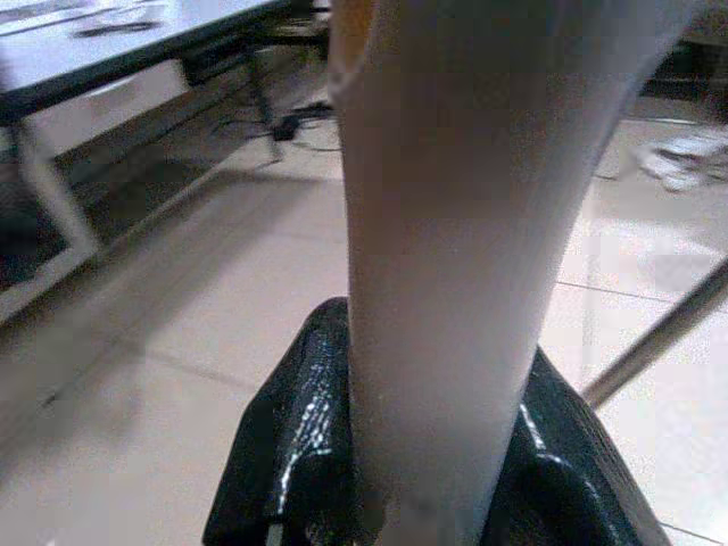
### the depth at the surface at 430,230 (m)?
0.051

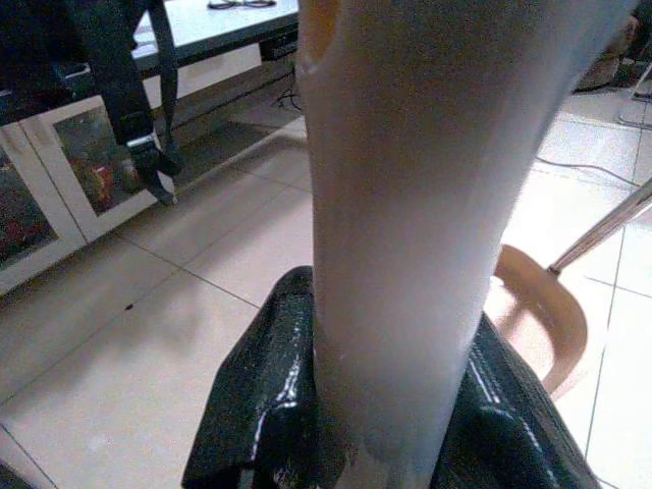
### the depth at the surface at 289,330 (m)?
0.062

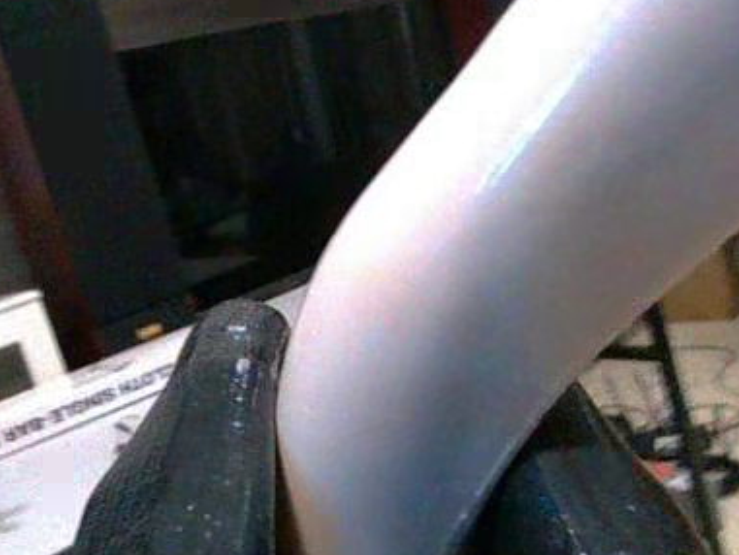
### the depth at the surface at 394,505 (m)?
0.064

